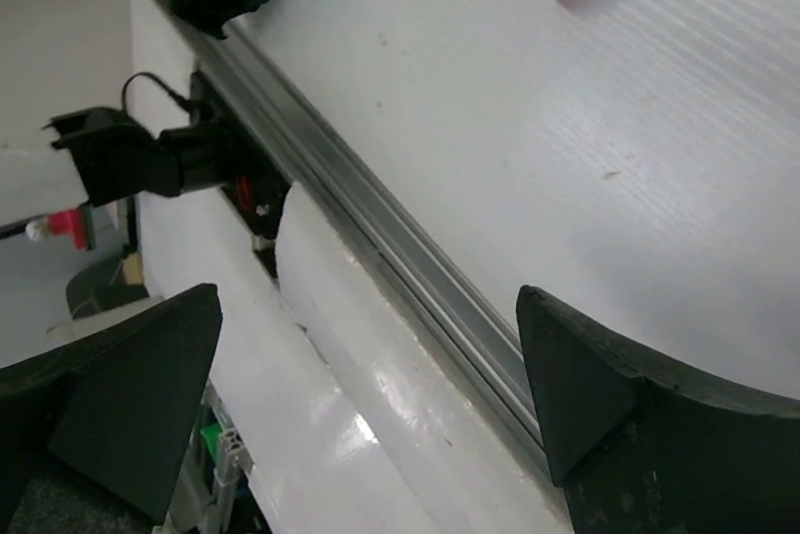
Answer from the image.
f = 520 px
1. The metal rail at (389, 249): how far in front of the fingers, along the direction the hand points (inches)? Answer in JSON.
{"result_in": 6.1}
